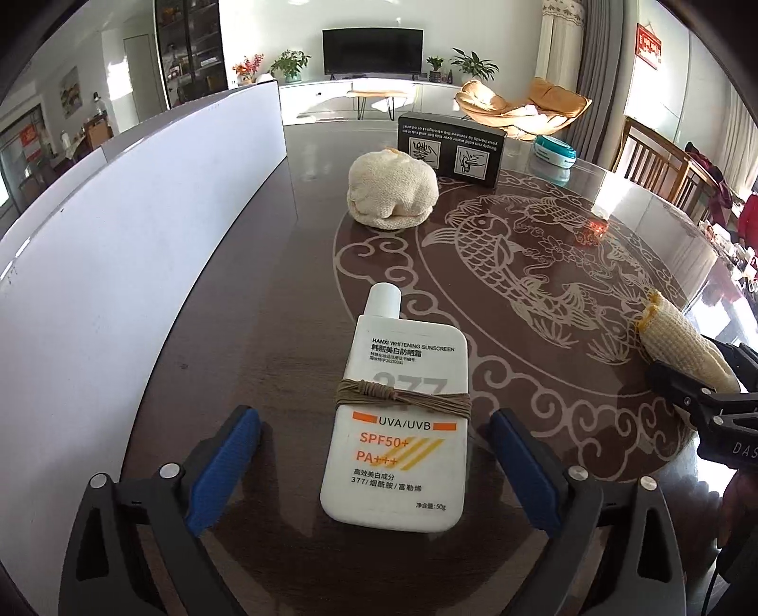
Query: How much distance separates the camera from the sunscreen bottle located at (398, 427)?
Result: 10 centimetres
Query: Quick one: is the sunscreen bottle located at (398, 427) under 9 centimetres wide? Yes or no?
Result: Yes
